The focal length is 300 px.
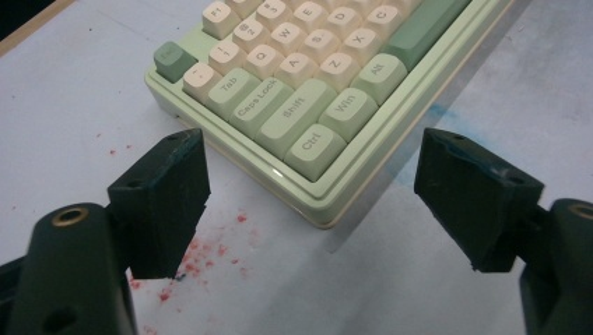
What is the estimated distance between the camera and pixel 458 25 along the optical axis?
0.484ft

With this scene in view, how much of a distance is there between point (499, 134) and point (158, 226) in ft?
0.476

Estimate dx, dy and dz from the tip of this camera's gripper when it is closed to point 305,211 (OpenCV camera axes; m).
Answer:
(-0.001, 0.023, 0.022)

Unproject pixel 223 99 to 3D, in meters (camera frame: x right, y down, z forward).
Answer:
(-0.036, -0.033, 0.148)

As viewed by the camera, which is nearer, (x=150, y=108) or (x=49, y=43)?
(x=150, y=108)

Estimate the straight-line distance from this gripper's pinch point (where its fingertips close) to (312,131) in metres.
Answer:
0.025

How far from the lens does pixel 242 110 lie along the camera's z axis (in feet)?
0.469

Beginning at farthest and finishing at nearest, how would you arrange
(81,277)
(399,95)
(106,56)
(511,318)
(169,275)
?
(106,56)
(399,95)
(511,318)
(169,275)
(81,277)

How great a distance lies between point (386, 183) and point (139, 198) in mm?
105

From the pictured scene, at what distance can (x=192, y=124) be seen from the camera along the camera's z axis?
0.571 feet

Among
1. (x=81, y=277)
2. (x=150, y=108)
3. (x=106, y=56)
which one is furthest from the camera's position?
(x=106, y=56)

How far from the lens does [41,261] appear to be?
0.191 feet

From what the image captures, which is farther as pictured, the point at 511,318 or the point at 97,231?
the point at 511,318

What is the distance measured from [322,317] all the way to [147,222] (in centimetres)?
8.1

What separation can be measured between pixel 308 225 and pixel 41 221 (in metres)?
0.097

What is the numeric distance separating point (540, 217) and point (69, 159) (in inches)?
9.87

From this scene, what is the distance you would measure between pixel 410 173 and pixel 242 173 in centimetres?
8.5

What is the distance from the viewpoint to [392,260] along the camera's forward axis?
0.125m

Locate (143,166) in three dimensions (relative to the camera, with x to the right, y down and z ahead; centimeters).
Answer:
(-4.1, 0.0, 8.1)

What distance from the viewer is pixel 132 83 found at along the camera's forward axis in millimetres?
229

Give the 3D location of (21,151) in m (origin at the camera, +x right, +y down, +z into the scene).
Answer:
(-0.202, -0.012, 0.221)

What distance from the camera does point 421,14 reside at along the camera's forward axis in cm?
14.9

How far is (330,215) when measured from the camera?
13.0 centimetres

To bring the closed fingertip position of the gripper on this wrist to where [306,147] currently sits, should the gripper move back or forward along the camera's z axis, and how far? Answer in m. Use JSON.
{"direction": "forward", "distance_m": 0.019}

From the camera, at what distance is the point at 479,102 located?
149 millimetres

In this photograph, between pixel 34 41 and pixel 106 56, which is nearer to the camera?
pixel 106 56

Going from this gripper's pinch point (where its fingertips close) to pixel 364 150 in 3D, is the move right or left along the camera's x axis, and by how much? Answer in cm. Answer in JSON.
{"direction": "right", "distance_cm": 2.4}
